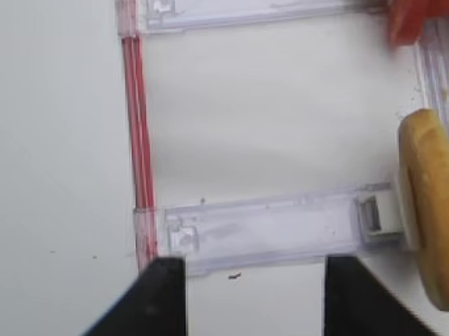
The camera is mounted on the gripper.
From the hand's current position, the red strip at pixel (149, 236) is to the left.
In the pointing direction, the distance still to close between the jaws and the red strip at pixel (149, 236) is 20.8 centimeters.
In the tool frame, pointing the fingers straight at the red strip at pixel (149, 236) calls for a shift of 5.4 centimeters to the left and 9.9 centimeters down.
